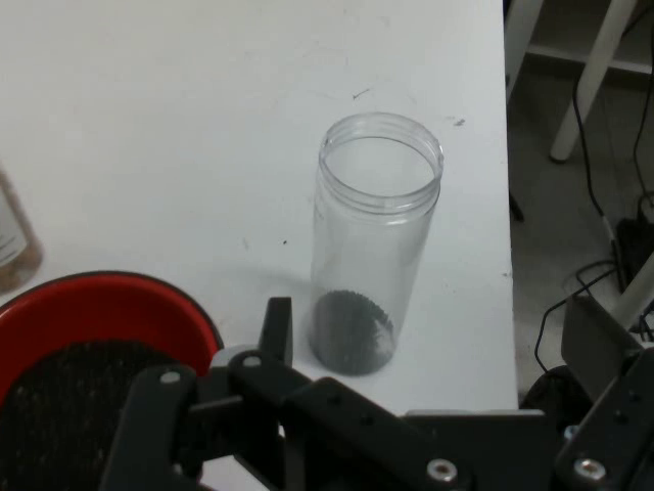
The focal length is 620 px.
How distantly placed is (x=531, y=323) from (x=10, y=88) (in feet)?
2.824

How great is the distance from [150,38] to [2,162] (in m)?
0.200

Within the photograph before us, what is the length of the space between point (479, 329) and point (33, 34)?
522mm

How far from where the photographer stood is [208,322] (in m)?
0.368

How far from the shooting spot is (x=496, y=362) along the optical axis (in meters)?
0.426

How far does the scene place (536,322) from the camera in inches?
42.27

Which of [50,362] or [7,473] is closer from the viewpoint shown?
[7,473]

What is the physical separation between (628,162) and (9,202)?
1.261m

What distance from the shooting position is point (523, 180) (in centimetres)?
127.0

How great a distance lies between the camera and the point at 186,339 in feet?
1.245

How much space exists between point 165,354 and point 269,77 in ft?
1.031

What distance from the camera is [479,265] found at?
18.69 inches

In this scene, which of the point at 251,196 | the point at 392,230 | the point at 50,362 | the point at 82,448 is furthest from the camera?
the point at 251,196

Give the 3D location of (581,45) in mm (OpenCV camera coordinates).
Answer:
(492, -385, 1207)

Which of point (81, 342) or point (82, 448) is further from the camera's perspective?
point (81, 342)

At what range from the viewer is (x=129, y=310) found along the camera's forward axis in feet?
1.289

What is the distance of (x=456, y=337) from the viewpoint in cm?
43.7

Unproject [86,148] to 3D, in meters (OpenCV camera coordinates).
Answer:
(-0.207, -0.082, 0.535)

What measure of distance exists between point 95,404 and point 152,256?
0.131 meters

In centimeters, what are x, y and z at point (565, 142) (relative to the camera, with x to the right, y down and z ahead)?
(47.9, -20.5, 125.3)

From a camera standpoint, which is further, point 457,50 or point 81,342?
point 457,50

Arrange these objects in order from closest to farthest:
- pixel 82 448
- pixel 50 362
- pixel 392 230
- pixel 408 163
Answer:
pixel 392 230 < pixel 408 163 < pixel 82 448 < pixel 50 362

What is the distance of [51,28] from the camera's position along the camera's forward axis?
634 mm
